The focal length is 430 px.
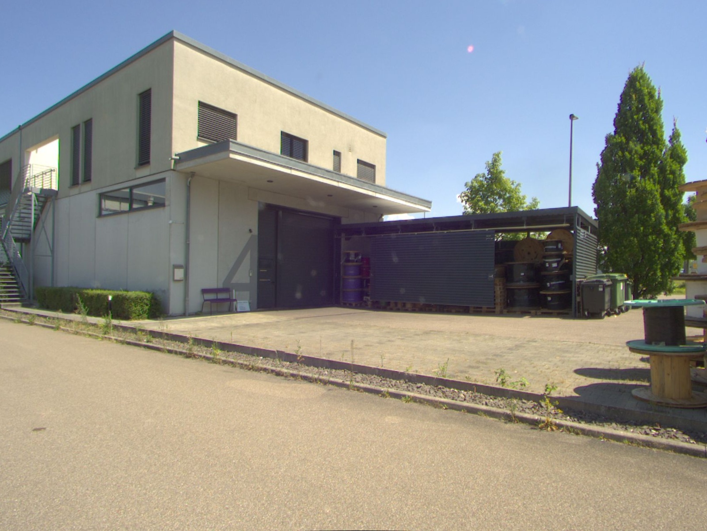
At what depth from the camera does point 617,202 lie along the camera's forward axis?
57.4ft

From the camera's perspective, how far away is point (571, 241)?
15.7m

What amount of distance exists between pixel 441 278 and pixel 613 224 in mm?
7191

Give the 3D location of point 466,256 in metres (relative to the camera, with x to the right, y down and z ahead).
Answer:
(4.33, -0.31, 16.52)

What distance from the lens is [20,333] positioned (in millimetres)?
12050

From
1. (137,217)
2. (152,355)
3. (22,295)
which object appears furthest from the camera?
(22,295)

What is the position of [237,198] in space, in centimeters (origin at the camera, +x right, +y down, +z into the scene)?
(-440, -244, 1661)

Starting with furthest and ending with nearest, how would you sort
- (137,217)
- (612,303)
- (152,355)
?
(137,217) → (612,303) → (152,355)

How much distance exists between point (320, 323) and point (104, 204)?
37.9ft

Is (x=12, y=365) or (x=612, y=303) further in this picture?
(x=612, y=303)

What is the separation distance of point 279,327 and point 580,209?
1044 cm

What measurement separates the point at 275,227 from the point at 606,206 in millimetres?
14116

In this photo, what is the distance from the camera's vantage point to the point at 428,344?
29.9 feet

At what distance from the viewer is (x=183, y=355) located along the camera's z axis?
8783mm

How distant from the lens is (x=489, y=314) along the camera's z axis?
53.3 feet

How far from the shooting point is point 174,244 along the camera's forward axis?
1463 centimetres

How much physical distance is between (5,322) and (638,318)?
20906mm

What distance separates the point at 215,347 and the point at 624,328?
10.4m

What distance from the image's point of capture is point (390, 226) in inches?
775

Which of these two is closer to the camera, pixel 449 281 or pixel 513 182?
pixel 449 281

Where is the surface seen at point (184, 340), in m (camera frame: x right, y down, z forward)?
(-3.80, 1.62, 9.79)

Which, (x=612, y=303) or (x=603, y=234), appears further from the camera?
(x=603, y=234)

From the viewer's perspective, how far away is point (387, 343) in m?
9.18
